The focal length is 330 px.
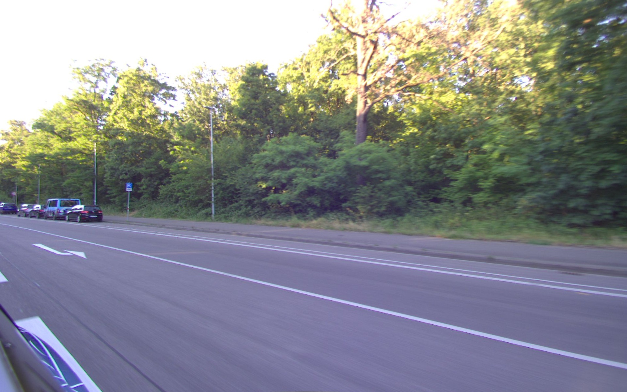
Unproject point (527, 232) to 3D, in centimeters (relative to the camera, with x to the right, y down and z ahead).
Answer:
(820, 138, 1218)

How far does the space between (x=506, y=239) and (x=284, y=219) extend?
1248cm

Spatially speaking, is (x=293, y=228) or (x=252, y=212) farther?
(x=252, y=212)

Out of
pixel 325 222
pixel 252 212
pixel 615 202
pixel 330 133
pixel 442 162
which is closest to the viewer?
pixel 615 202

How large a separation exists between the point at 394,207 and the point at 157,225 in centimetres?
1685

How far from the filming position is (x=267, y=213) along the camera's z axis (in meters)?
22.7

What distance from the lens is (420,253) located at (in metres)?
10.8

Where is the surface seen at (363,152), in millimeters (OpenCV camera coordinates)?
(3136, -2365, 18712)

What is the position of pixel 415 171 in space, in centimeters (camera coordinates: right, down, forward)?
(851, -181, 2593)

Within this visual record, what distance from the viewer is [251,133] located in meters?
33.6

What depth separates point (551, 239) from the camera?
1144 cm

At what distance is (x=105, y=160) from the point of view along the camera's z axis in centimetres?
3954

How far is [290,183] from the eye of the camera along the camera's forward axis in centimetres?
2187

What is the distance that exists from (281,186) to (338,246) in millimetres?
10969

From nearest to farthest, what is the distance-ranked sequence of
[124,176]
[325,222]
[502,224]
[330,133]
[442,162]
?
[502,224], [325,222], [442,162], [330,133], [124,176]

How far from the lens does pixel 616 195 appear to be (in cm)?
1439

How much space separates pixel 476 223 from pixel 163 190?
34.5m

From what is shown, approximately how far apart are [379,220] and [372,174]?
97.5 inches

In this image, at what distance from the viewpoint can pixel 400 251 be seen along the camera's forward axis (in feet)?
36.6

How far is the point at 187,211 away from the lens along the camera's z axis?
98.5 ft

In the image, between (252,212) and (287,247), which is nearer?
(287,247)

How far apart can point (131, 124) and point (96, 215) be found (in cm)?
1018

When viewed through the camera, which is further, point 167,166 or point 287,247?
point 167,166
